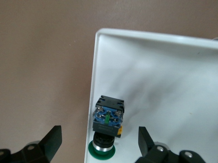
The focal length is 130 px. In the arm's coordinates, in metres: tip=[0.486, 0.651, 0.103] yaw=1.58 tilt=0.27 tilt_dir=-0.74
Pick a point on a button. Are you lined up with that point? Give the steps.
Button: at (108, 123)
Going straight down, the gripper lands at: (104, 121)
Gap right in the image ≈ 0.006 m
Gap up in the image ≈ -0.003 m
Image right, in the arm's axes = (cos(yaw), sin(yaw)) = (cos(1.58), sin(1.58)) = (-0.009, 1.000)
Image up, in the arm's axes = (-sin(yaw), cos(yaw)) = (-1.000, -0.009)
Move = gap right × image right + gap up × image up = 0.006 × (-0.009, 1.000) + (-0.003) × (-1.000, -0.009) = (0.003, 0.006) m
New position = tip + move = (0.486, 0.651) + (0.003, 0.006) = (0.489, 0.657) m
Length of the move = √(0.003² + 0.006²) = 0.007 m
Lined up (within 0.02 m)? 0.007 < 0.02, so yes
